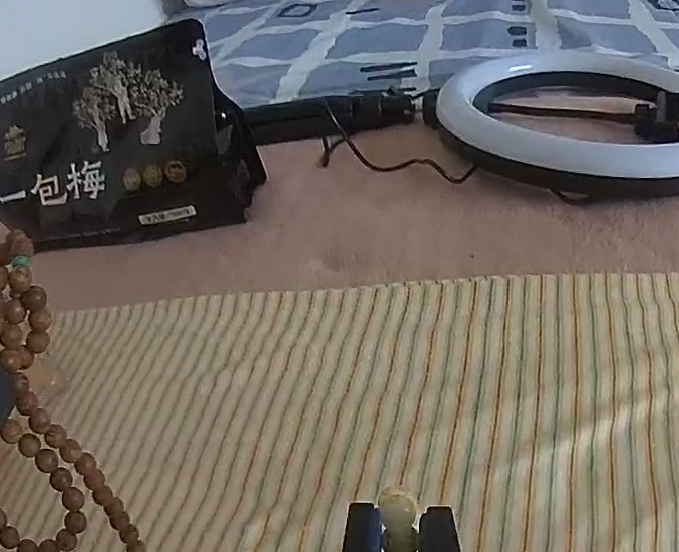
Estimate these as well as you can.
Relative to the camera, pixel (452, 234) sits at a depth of 391 millimeters.
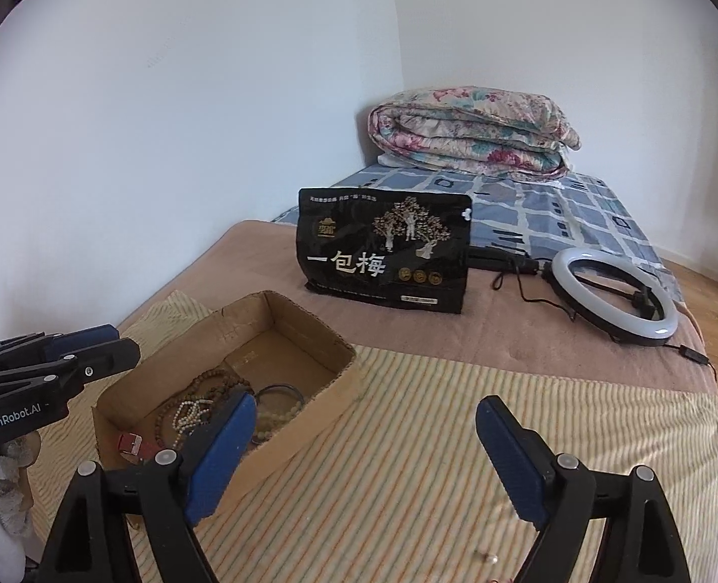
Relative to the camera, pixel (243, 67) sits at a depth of 543 millimeters.
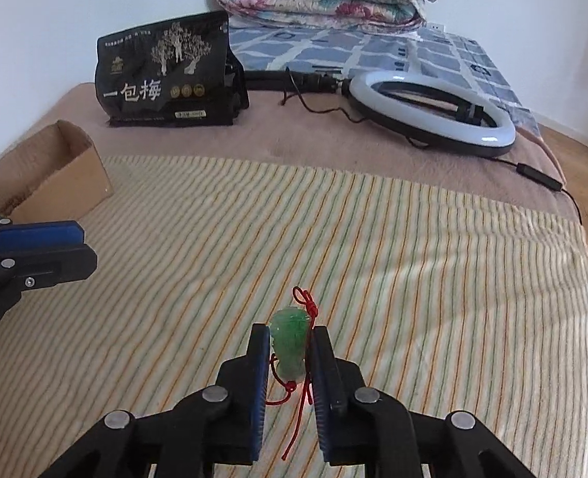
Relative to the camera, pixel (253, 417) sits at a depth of 69 millimeters.
